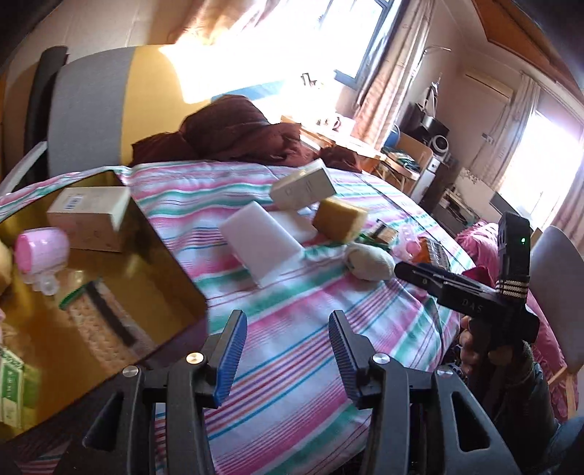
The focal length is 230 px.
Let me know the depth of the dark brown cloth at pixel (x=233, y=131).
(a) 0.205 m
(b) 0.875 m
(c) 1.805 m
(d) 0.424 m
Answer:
(d) 0.424 m
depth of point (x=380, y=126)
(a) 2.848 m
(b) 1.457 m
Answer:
(b) 1.457 m
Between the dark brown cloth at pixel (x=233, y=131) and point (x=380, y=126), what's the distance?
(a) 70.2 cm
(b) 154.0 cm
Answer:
(b) 154.0 cm
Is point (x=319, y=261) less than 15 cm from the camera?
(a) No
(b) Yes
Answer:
(a) No
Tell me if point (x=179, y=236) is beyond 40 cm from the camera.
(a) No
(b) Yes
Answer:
(a) No
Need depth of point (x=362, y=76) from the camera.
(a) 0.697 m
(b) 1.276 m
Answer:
(b) 1.276 m
